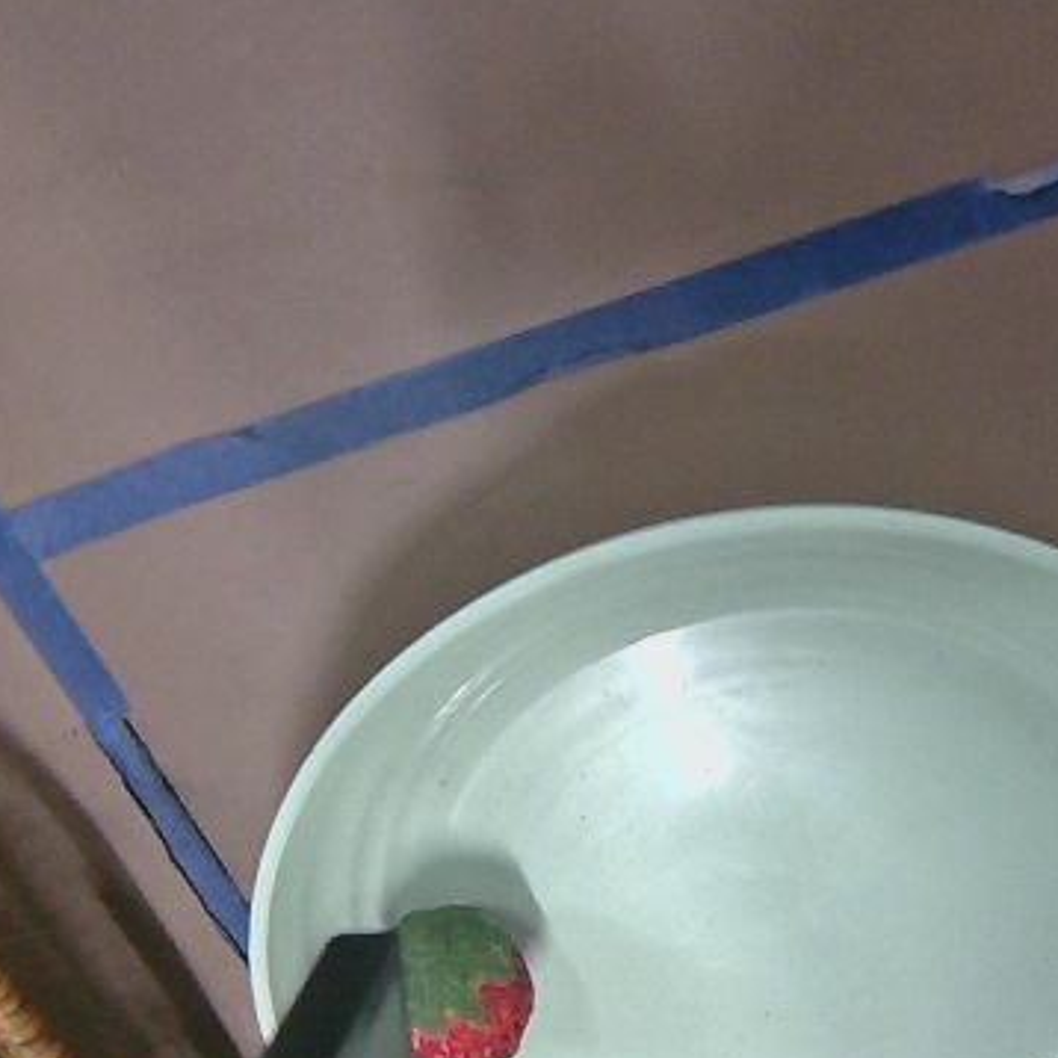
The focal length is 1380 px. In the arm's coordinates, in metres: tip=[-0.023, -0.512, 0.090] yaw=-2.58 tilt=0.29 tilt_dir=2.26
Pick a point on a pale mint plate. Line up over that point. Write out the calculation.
Pale mint plate: at (882, 831)
Going straight down, the gripper lands at: (776, 626)
Gap right in the picture ≈ 0.020 m
Gap up in the picture ≈ -0.048 m
Picture right, in the arm's axes = (cos(yaw), sin(yaw)) = (cos(-2.58), sin(-2.58)) = (-0.846, -0.533)
Picture up, in the arm's axes = (-sin(yaw), cos(yaw)) = (0.533, -0.846)
Move = gap right × picture right + gap up × picture up = 0.020 × (-0.846, -0.533) + (-0.048) × (0.533, -0.846) = (-0.043, 0.030) m
Goal = tip + move = (-0.023, -0.512) + (-0.043, 0.030) = (-0.066, -0.482) m
Length of the move = √((-0.043)² + 0.030²) = 0.052 m
Already lined up (within 0.02 m)? 0.052 ≥ 0.02, so no
